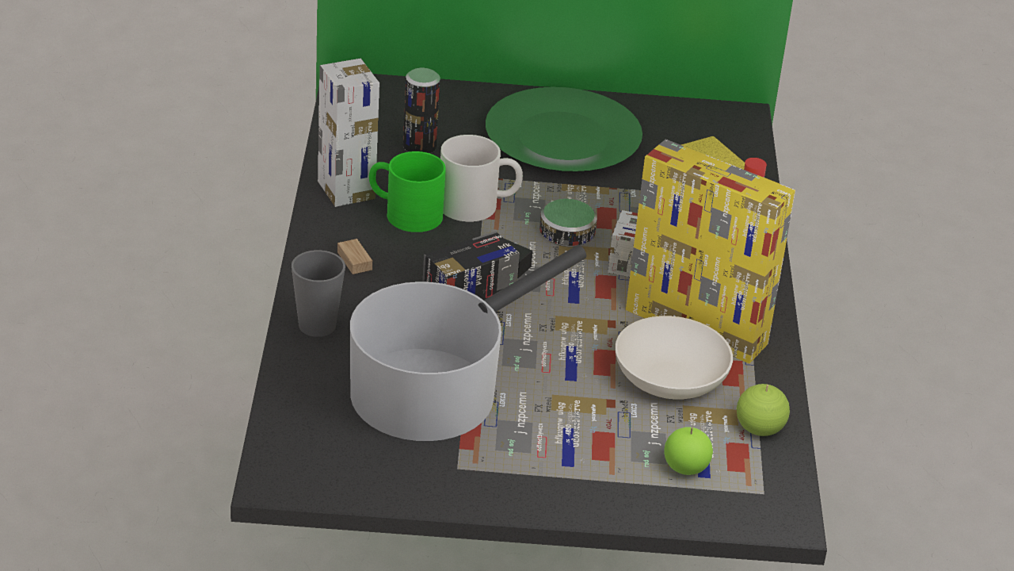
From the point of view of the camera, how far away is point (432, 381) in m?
2.671

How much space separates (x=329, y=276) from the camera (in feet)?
9.516

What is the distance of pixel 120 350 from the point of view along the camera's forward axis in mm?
4017

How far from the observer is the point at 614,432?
2.773 meters

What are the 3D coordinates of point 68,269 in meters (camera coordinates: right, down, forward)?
(-0.890, -0.033, 4.217)

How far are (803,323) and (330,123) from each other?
1468mm

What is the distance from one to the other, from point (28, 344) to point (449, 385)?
5.181 feet

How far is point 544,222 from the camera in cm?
310.8

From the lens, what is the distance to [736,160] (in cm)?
327.6

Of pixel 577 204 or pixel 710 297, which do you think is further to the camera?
pixel 577 204

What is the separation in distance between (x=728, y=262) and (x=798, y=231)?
169.1 cm

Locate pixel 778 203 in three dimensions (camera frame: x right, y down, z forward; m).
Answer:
(0.361, -0.109, 2.766)

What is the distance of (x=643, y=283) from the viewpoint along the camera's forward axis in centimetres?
295.1

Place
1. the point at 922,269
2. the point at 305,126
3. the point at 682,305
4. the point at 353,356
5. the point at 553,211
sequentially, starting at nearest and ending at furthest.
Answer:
the point at 353,356 < the point at 682,305 < the point at 553,211 < the point at 922,269 < the point at 305,126

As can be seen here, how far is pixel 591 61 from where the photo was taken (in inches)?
135.98

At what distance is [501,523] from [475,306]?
1.099ft

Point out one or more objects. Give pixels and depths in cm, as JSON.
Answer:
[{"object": "plate", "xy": [563, 128], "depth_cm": 337.4}, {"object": "bowl", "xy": [673, 357], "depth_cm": 290.6}]

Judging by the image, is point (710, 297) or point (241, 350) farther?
point (241, 350)
